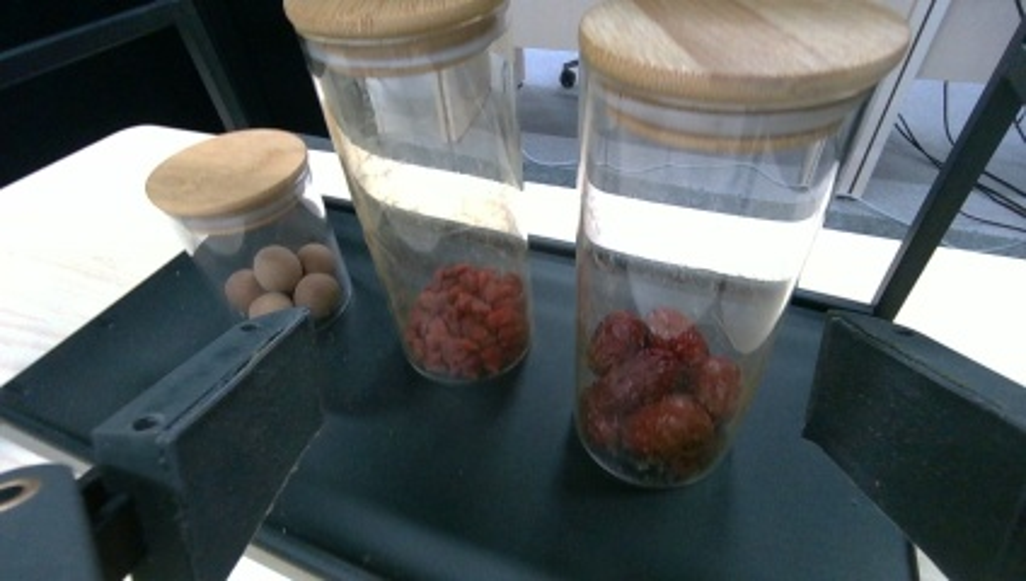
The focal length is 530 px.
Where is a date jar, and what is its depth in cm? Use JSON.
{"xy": [729, 81], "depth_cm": 9.5}
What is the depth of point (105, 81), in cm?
108.7
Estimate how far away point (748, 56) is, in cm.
9.9
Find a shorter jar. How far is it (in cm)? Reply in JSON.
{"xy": [226, 187], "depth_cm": 21.6}
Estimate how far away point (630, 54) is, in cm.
10.4
